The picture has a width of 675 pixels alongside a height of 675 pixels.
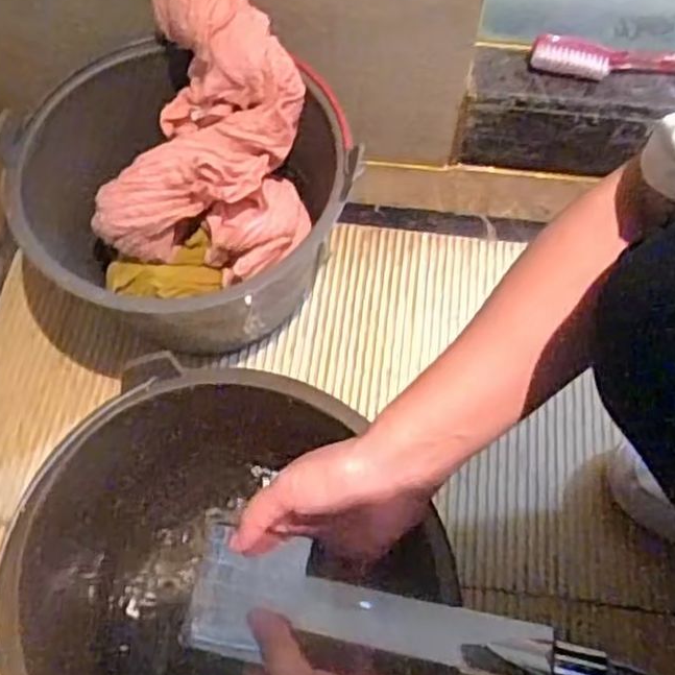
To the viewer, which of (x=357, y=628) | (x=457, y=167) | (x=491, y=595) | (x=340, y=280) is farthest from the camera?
(x=457, y=167)

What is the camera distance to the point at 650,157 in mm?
395

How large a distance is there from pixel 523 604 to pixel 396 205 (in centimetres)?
42.6

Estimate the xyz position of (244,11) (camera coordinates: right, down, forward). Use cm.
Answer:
(-7.7, -27.1, 62.0)

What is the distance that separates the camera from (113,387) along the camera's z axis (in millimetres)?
713

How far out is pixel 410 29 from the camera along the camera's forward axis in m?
0.696

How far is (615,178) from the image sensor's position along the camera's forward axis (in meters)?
0.438

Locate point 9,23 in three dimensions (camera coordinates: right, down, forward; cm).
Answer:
(-32.3, -31.0, 73.7)

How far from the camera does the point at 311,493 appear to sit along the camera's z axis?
0.456 meters

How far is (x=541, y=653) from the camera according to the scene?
429mm

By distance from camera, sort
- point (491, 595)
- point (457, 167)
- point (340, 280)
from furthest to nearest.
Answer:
point (457, 167) > point (340, 280) > point (491, 595)

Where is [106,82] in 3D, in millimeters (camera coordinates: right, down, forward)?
(-204, -225, 661)

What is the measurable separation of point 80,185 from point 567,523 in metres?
0.529

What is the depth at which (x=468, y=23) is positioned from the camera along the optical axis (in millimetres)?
696

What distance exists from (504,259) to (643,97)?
0.209m

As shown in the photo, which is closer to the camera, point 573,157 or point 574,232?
point 574,232

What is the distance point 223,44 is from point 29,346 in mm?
344

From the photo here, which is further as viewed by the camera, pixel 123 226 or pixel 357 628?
pixel 123 226

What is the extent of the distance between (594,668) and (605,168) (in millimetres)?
568

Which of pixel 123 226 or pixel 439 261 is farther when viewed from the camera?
pixel 439 261

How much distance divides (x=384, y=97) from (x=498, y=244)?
19.4 cm

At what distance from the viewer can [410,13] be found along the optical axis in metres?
0.677

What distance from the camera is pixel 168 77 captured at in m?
0.675
